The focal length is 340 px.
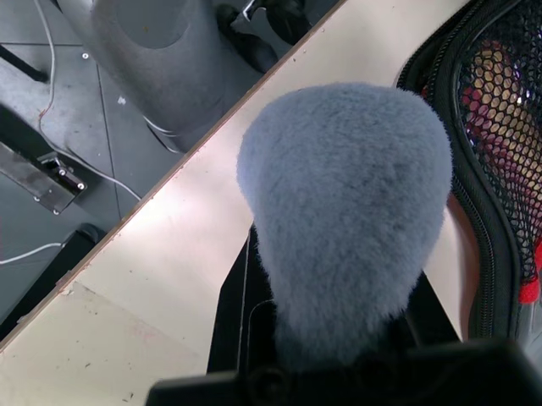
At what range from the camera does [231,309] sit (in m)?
0.064

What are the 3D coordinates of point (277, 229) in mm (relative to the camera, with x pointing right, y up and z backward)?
(2, -5, -60)

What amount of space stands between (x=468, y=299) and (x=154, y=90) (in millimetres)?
255

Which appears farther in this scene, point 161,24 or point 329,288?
point 161,24

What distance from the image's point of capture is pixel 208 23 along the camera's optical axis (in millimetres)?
231

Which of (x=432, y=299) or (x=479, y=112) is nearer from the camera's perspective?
(x=432, y=299)

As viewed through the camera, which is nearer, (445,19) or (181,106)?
(445,19)

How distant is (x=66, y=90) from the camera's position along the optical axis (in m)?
0.741

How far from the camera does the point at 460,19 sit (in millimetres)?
141

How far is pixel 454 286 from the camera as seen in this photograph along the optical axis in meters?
0.186

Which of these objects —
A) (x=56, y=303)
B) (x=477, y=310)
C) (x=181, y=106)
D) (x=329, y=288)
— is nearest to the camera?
(x=329, y=288)

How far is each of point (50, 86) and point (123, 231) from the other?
0.778m

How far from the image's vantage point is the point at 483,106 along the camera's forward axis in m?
0.144

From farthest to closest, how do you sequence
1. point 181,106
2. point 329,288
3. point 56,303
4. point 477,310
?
point 181,106 → point 477,310 → point 56,303 → point 329,288

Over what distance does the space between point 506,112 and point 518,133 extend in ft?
0.042

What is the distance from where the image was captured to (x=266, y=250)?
0.062m

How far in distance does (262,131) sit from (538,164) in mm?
162

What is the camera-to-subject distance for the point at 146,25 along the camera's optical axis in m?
0.202

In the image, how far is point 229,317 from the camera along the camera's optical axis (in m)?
0.063

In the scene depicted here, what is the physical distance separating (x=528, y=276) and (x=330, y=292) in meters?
0.169

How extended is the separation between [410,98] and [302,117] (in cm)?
2.2

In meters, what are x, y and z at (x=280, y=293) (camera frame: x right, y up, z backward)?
(0.003, -0.016, -0.061)

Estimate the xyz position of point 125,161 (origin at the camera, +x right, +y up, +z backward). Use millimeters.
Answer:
(-336, 99, -796)
